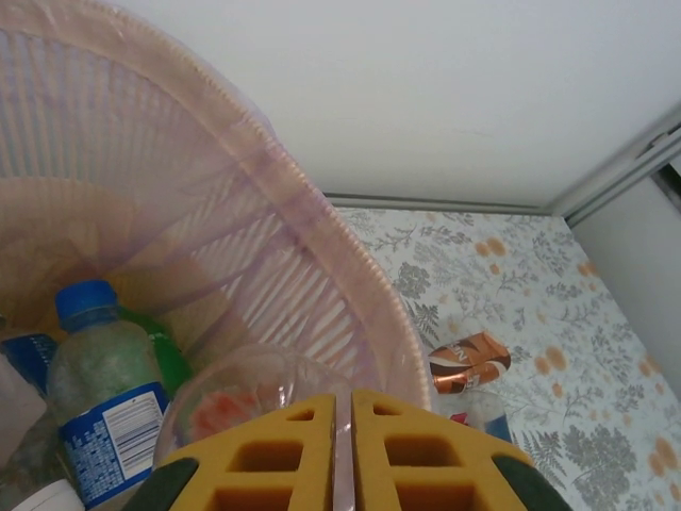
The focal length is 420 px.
**Question:** Depth reading at the blue-capped bottle at (102, 399)?
Options: 210 millimeters | 140 millimeters
**Answer:** 210 millimeters

**Question:** Depth reading at the orange-labelled bottle at (468, 363)?
Options: 482 millimeters | 1239 millimeters | 773 millimeters
**Answer:** 482 millimeters

**Question:** Depth reading at the surface at (596, 168)?
Options: 1312 millimeters | 874 millimeters
**Answer:** 874 millimeters

**Question:** Depth reading at the surface at (332, 169)?
Options: 1252 millimeters | 626 millimeters
**Answer:** 626 millimeters

**Question:** Depth reading at the surface at (254, 226)?
Options: 194 millimeters | 277 millimeters
**Answer:** 194 millimeters

**Question:** Depth reading at the surface at (129, 383)?
Options: 516 millimeters | 217 millimeters | 334 millimeters | 140 millimeters
**Answer:** 217 millimeters

